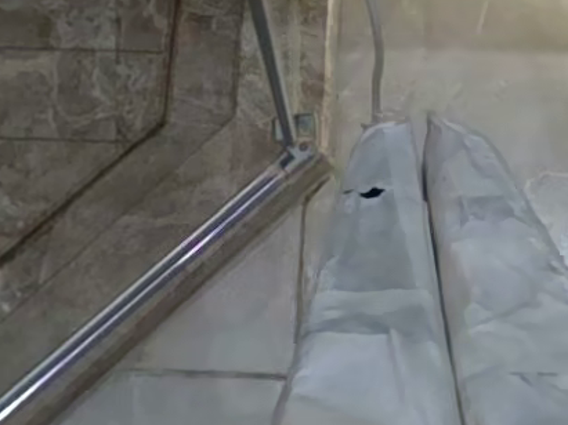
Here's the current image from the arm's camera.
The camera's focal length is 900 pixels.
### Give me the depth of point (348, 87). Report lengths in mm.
759 millimeters or so.

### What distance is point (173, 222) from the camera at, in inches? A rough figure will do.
28 inches from the camera.

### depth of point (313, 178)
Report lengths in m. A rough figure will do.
The camera is 0.73 meters from point (313, 178).

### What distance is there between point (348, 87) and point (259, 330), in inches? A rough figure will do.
~8 inches

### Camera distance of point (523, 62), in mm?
It's roughly 757 millimeters from the lens.

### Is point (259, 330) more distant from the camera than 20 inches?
Yes.

